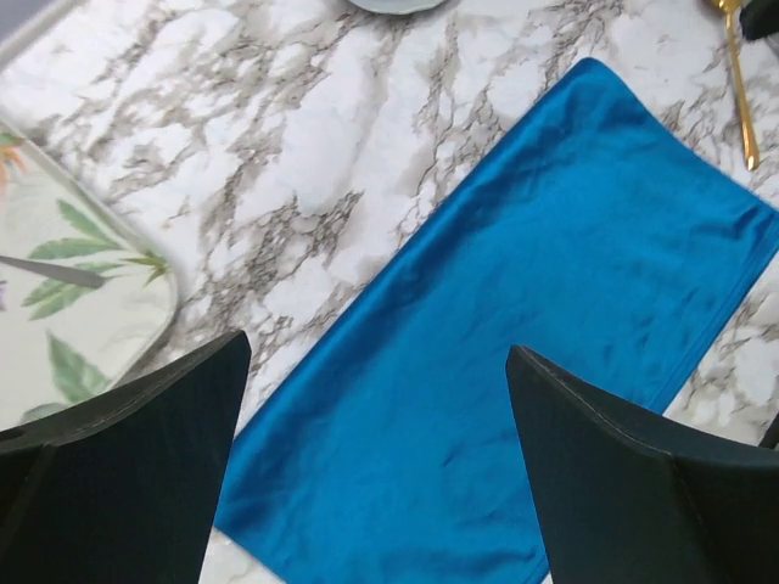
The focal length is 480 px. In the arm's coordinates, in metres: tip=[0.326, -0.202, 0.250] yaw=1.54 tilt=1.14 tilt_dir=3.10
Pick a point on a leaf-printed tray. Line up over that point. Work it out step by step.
Leaf-printed tray: pixel (71, 337)
Where the gripper would land: (379, 399)
Gap right in the picture ≈ -0.242 m
Gap up in the picture ≈ 0.046 m
Picture right, in the arm's axes = (cos(yaw), sin(yaw)) = (cos(1.54), sin(1.54)) = (0.031, 1.000)
Picture up, in the arm's axes = (-sin(yaw), cos(yaw)) = (-1.000, 0.031)
Move = gap right * picture right + gap up * picture up = -0.242 * (0.031, 1.000) + 0.046 * (-1.000, 0.031) = (-0.054, -0.241) m
Target = tip + move = (0.326, -0.202) + (-0.054, -0.241) = (0.272, -0.443) m
Distance to move = sqrt((-0.054)^2 + (-0.241)^2) = 0.247 m
Already lined up (within 0.02 m)? 0.247 >= 0.02, so no
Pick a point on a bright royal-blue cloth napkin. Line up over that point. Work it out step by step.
Bright royal-blue cloth napkin: pixel (593, 246)
Where the gripper would land: (379, 399)
Gap right in the picture ≈ 0.179 m
Gap up in the picture ≈ 0.126 m
Picture right, in the arm's axes = (cos(yaw), sin(yaw)) = (cos(1.54), sin(1.54)) = (0.031, 1.000)
Picture up, in the arm's axes = (-sin(yaw), cos(yaw)) = (-1.000, 0.031)
Move = gap right * picture right + gap up * picture up = 0.179 * (0.031, 1.000) + 0.126 * (-1.000, 0.031) = (-0.120, 0.183) m
Target = tip + move = (0.326, -0.202) + (-0.120, 0.183) = (0.206, -0.019) m
Distance to move = sqrt((-0.120)^2 + 0.183^2) = 0.219 m
Already lined up (within 0.02 m)? 0.219 >= 0.02, so no
